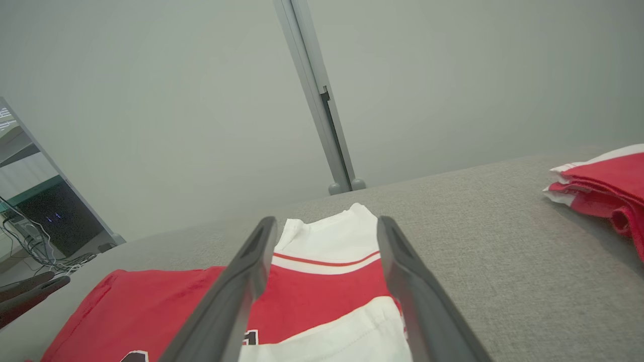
the depth at the jersey seen at <311, 296>? Use m.

about 0.216 m

the depth at point <304, 330>? Use m.

about 0.189 m

the depth at point <206, 156>? Use m.

about 0.766 m

